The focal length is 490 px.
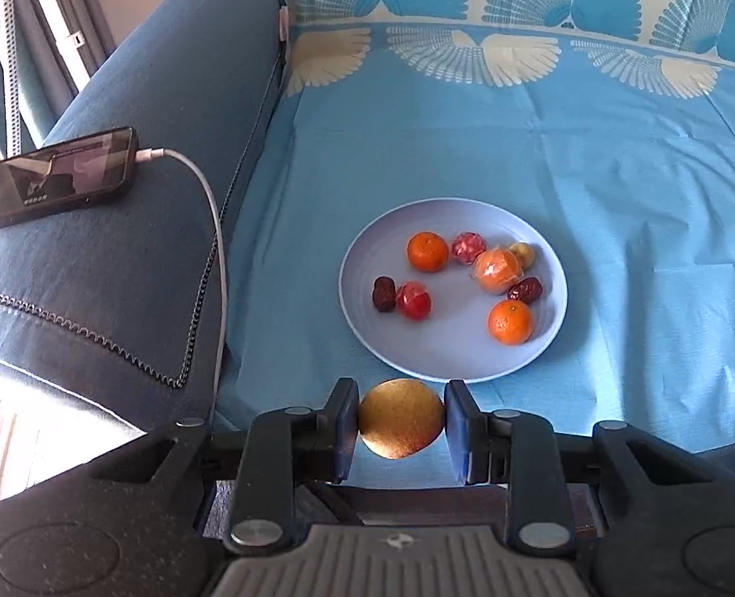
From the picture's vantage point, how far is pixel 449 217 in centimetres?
47.0

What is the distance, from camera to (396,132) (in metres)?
0.574

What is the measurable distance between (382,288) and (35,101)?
772mm

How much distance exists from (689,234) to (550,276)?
19.4 centimetres

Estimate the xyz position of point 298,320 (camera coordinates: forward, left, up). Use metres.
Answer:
(0.421, 0.059, -0.019)

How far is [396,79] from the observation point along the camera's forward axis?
25.36 inches

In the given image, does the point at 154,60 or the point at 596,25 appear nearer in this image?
the point at 154,60

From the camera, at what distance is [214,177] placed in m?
0.444

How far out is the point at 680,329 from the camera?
38.8cm

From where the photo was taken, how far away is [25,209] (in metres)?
0.303

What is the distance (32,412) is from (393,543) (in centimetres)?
36.6

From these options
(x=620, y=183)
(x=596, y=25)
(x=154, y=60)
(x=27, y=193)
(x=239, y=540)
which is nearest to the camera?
(x=239, y=540)

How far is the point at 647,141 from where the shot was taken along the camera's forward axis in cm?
53.6

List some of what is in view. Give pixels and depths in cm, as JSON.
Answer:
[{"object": "phone", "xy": [50, 179], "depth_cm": 32.0}, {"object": "blue cloth", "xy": [649, 202], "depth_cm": 48.3}, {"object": "small golden fruit", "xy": [401, 419], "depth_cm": 13.3}, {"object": "plate", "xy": [458, 359], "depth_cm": 39.3}]

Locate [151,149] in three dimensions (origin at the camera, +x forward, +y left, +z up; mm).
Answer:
(342, 170, 113)

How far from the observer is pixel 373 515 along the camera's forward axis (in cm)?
36.6

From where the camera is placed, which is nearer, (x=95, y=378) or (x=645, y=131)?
(x=95, y=378)

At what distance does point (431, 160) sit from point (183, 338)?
339 millimetres
